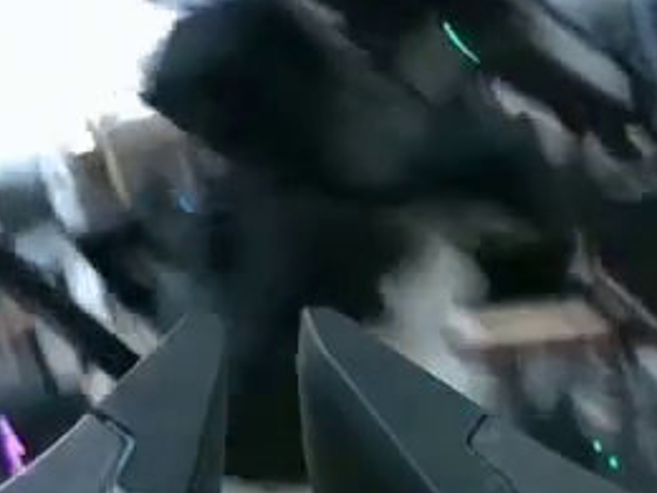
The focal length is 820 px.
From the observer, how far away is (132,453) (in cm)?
6.6

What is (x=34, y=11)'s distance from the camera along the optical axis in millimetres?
3705

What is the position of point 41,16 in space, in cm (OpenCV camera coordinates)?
(-137.2, -110.3, 372.8)

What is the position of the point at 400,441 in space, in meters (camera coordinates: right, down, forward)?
(0.006, 0.017, 0.072)

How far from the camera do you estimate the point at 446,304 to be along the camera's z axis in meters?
0.250

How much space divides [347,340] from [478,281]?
163 mm

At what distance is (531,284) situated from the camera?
258 mm

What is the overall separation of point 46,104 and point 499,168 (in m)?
3.852

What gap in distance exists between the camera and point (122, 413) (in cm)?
7.3

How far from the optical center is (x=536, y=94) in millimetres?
266

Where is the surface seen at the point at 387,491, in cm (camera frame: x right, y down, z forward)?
(0.5, 2.2, 7.5)

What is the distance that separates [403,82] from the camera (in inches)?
9.72

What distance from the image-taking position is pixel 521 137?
0.253 meters

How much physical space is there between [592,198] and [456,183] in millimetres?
42

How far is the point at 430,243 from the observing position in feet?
0.809
